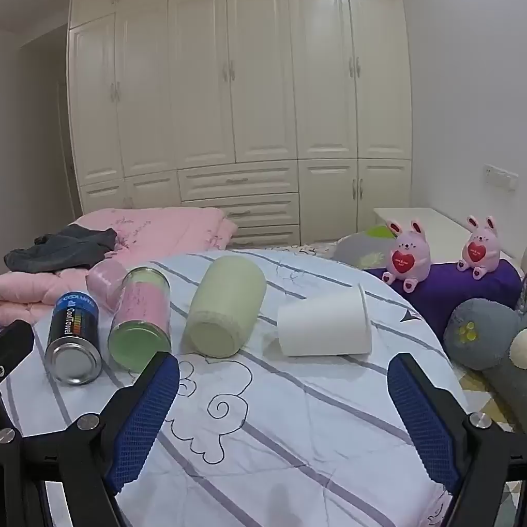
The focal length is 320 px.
### how wide would u say the cup seen at (x=332, y=324) is
Options: 10.5 centimetres | 5.7 centimetres
5.7 centimetres

### How long would the cup seen at (x=332, y=324) be if I held it up to a ruler?
Options: 2.2 centimetres | 8.6 centimetres | 4.4 centimetres | 16.9 centimetres
8.6 centimetres

### How much distance lies between the cup seen at (x=332, y=324) and the striped quilt seen at (x=283, y=473), point to point?
Options: 28.7 centimetres | 14.0 centimetres
14.0 centimetres

### Range to the cup seen at (x=332, y=324)?
Options: 28.7 centimetres | 7.2 centimetres | 14.4 centimetres
28.7 centimetres

